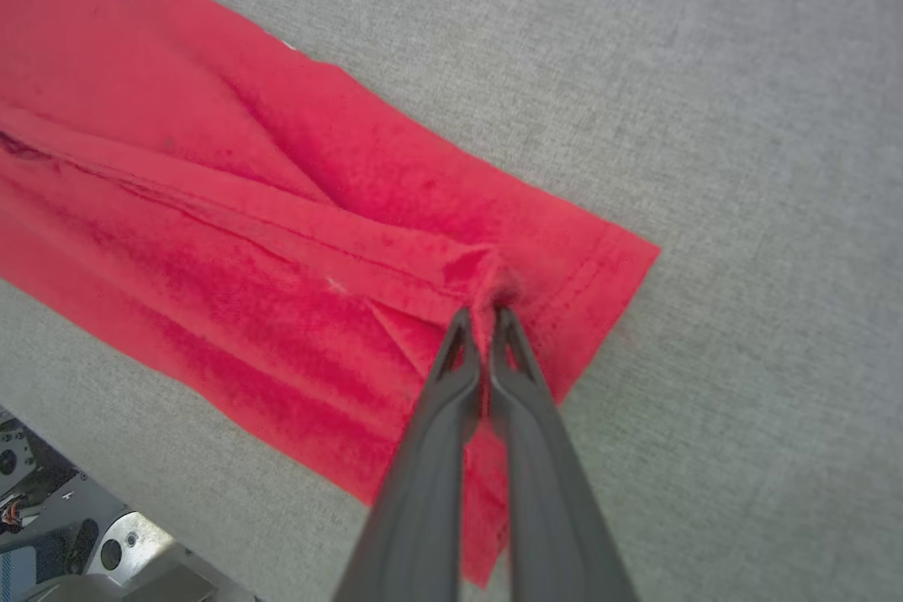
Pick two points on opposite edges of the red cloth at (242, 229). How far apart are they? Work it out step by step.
Physical span: about 13.5 cm
Opposite edges: (163, 371), (334, 67)
Span in the image = sqrt((334 - 163)^2 + (371 - 67)^2) = 349 px
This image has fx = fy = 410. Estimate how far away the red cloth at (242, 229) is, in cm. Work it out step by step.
Depth = focal length * physical span / span in the image = 410 * 13.5 / 349 = 15.9 cm
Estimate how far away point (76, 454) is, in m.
0.176
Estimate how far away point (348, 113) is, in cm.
15.2
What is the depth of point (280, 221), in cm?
14.3
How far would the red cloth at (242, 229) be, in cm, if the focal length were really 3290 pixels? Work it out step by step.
Depth = focal length * physical span / span in the image = 3290 * 13.5 / 349 = 127.3 cm
